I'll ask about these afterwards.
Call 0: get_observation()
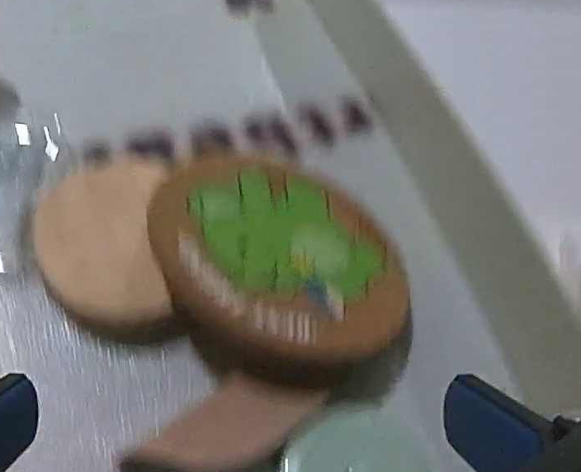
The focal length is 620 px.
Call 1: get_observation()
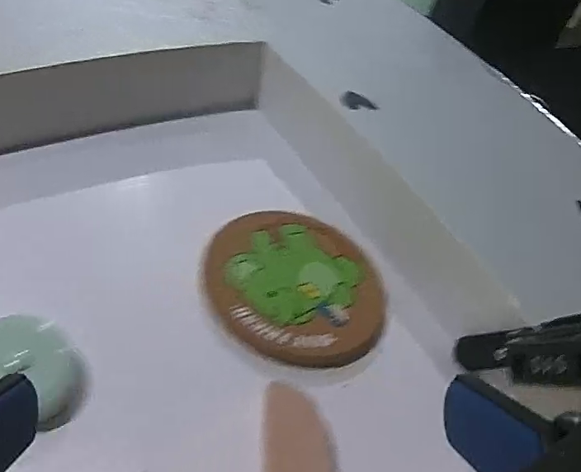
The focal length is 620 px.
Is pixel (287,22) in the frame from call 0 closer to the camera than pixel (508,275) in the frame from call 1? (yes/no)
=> yes
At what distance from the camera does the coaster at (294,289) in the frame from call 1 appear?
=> 31.1 cm
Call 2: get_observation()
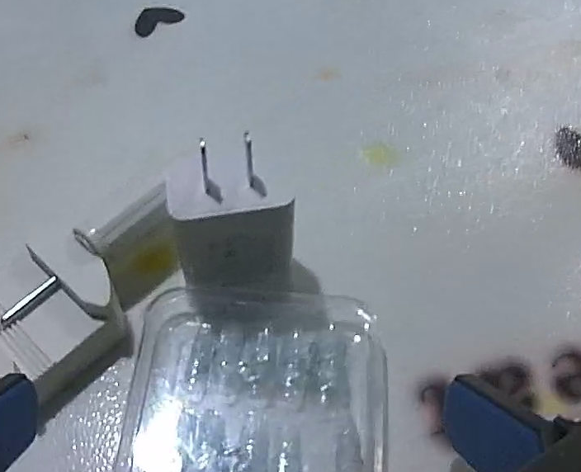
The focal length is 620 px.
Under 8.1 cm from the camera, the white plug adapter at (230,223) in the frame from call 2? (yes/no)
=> no
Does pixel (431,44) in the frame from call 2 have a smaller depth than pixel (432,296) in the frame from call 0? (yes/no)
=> no
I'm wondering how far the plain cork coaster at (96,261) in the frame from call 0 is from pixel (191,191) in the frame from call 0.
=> 4.1 cm
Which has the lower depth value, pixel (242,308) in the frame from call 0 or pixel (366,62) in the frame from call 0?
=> pixel (242,308) in the frame from call 0
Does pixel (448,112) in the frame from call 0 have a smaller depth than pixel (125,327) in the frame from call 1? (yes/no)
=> yes
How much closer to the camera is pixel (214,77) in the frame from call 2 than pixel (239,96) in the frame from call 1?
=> 13.4 cm
